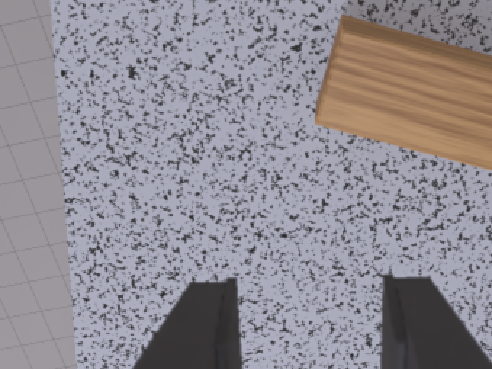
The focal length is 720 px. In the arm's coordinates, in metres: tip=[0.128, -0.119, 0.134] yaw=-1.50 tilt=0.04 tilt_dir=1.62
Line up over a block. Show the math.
Block: at (421, 93)
Spot straight below the gripper: (321, 80)
Gap right in the picture ≈ 0.028 m
Gap up in the picture ≈ 0.002 m
Picture right, in the arm's axes = (cos(yaw), sin(yaw)) = (cos(-1.50), sin(-1.50)) = (0.071, -0.997)
Picture up, in the arm's axes = (-sin(yaw), cos(yaw)) = (0.997, 0.071)
Move = gap right × picture right + gap up × picture up = 0.028 × (0.071, -0.997) + 0.002 × (0.997, 0.071) = (0.004, -0.028) m
Goal = tip + move = (0.128, -0.119) + (0.004, -0.028) = (0.132, -0.147) m
Distance to move = √(0.004² + (-0.028)²) = 0.028 m
Already lined up (within 0.02 m)? 0.028 ≥ 0.02, so no
